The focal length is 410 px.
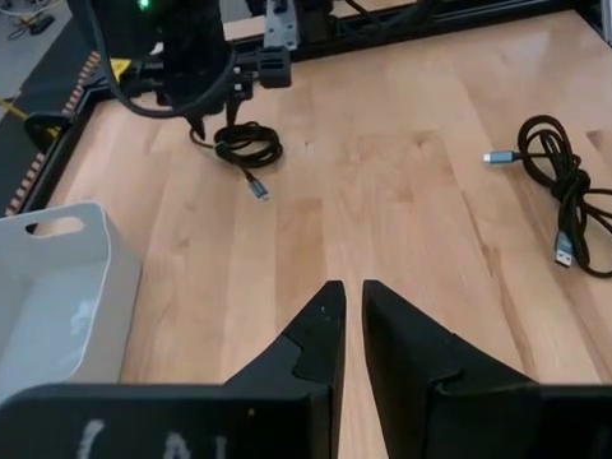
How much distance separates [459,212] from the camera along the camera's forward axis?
0.39 m

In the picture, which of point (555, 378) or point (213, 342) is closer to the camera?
point (555, 378)

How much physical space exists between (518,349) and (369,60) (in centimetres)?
43.8

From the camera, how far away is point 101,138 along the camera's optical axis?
597mm

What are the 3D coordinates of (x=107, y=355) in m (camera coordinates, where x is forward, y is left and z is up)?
(0.344, 0.164, -0.104)

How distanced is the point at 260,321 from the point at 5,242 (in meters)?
0.26

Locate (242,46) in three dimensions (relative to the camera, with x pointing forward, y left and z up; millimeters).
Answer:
(652, 99, 287)

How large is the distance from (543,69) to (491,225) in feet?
0.85

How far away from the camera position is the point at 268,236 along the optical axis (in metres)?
0.42

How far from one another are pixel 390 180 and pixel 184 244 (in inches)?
8.94

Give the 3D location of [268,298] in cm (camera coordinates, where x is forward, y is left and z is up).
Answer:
(37.4, 3.4, -6.3)

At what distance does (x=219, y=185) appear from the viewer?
1.587 ft

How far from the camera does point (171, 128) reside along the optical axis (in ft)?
1.90

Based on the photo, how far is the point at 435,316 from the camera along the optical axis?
331 millimetres

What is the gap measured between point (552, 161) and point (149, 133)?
0.50 meters

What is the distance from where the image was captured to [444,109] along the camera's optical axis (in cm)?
48.7

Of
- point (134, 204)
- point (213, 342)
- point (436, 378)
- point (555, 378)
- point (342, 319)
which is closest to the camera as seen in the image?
point (436, 378)

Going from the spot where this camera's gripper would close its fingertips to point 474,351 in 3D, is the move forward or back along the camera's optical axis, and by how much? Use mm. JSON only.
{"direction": "back", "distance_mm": 42}

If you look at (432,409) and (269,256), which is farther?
(269,256)

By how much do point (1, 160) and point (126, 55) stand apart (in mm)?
2437

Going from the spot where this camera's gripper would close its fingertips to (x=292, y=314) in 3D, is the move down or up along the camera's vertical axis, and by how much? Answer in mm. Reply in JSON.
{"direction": "down", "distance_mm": 54}

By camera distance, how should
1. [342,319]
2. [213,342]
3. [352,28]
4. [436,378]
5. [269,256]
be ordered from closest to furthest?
[436,378] → [342,319] → [213,342] → [269,256] → [352,28]

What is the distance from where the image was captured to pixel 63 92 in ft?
8.55

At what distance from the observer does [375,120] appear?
0.50 m

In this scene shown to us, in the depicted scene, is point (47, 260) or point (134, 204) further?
point (134, 204)

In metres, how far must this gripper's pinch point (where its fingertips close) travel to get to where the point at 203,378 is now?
0.27

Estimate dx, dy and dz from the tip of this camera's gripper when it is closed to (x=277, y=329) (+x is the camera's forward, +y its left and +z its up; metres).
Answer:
(0.245, 0.038, -0.066)
